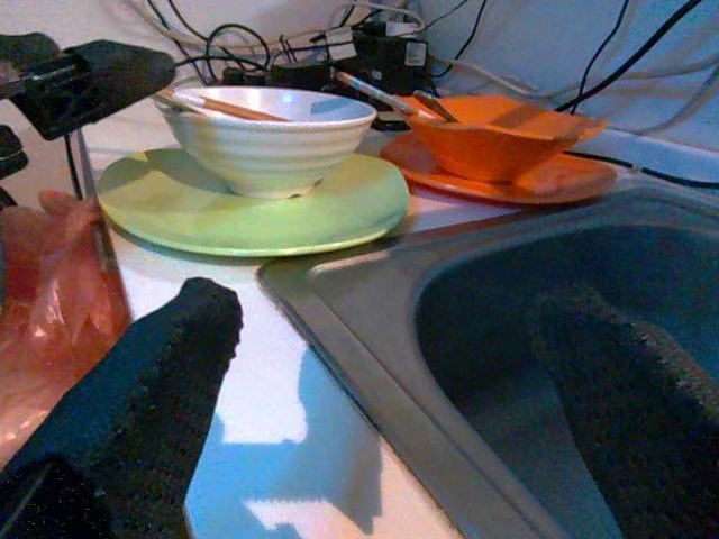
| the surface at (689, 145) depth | 18.3 in. |
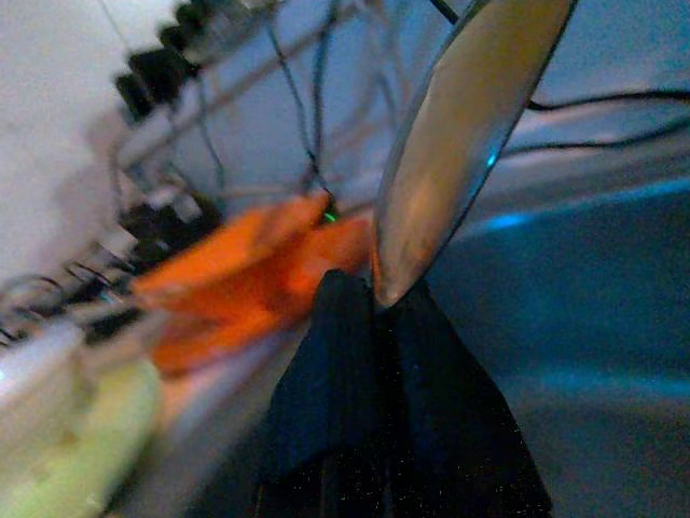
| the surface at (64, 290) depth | 28.2 in. |
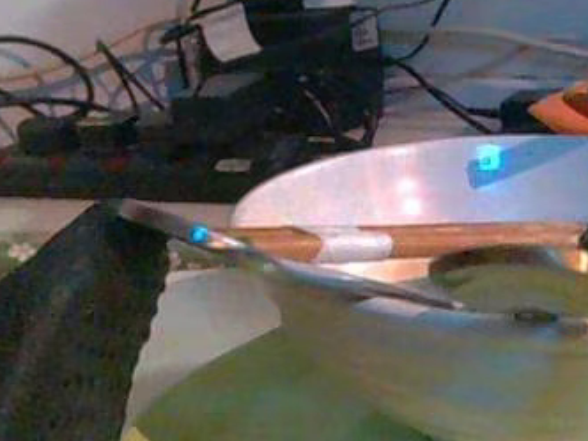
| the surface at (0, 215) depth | 19.5 in. |
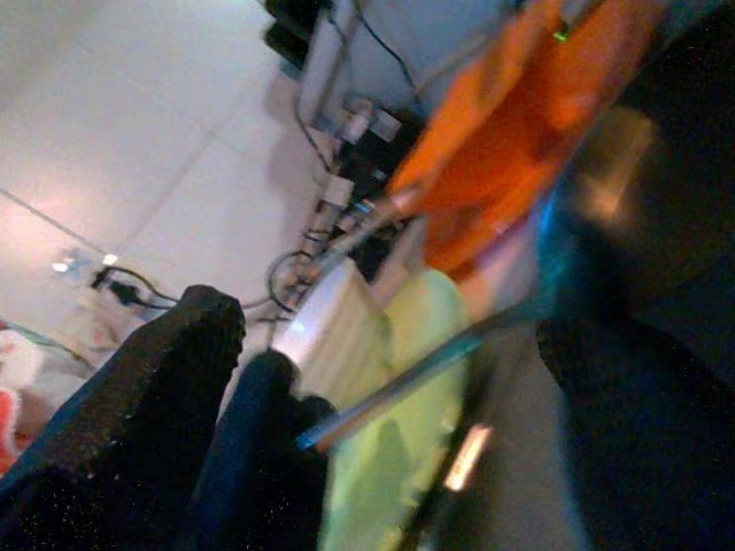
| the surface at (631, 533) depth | 2.7 in. |
